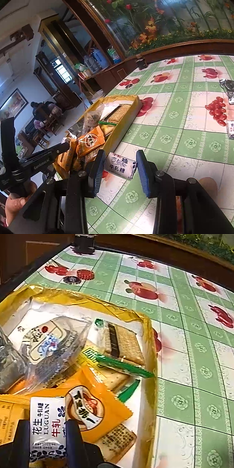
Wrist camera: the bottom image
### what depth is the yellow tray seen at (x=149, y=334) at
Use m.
0.287

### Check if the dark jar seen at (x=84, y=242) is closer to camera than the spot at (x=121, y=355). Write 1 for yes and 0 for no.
0

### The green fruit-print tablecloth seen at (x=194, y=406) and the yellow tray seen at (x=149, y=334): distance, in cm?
10.7

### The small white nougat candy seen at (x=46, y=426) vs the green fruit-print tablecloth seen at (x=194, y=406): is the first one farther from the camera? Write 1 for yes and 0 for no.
0

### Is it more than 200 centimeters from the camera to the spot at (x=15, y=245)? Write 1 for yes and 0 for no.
0

